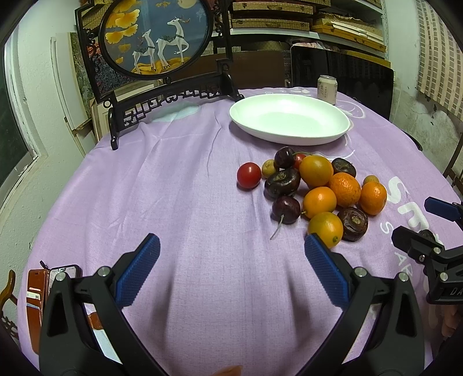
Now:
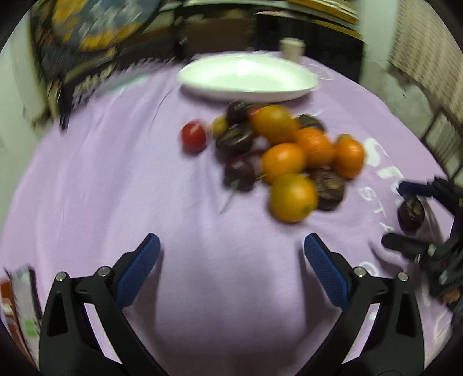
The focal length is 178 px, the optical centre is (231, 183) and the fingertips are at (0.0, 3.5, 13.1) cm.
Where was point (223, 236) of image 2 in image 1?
[271, 257]
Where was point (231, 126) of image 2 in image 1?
[279, 171]
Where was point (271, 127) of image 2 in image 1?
[312, 174]
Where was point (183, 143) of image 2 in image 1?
[239, 181]
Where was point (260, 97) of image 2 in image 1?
[302, 141]
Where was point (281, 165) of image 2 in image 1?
[317, 205]
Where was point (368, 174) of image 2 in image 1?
[389, 211]
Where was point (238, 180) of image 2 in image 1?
[284, 215]
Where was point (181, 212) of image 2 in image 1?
[238, 237]
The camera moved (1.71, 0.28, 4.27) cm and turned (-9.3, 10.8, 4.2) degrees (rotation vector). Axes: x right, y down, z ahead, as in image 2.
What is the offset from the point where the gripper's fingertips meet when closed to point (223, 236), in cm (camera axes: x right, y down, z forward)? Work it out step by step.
Match in image 1: (271, 257)
Lens distortion: too large to triangulate
Depth by eye ≈ 13.1 cm
Right of the camera = (x - centre x) * depth / focal length = (223 - 231) * 13.1 / 178 = -0.6 cm
Down from the camera = (y - centre y) * depth / focal length = (236 - 183) * 13.1 / 178 = 3.9 cm
Offset = (right, down, depth) - fingertips = (-0.6, 3.9, 13.1) - (0.0, 3.5, 13.1) = (-0.6, 0.4, 0.0) cm
Between the fingers? yes
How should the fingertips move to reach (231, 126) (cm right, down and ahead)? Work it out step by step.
Match in image 1: (279, 171)
Lens distortion: too large to triangulate
Depth by eye ≈ 17.6 cm
Right of the camera ≈ 0.1 cm
Down from the camera ≈ -5.8 cm
Offset = (right, down, depth) - fingertips = (0.1, -5.8, 17.6) - (0.0, 3.5, 13.1) = (0.1, -9.3, 4.5) cm
Between the fingers? no
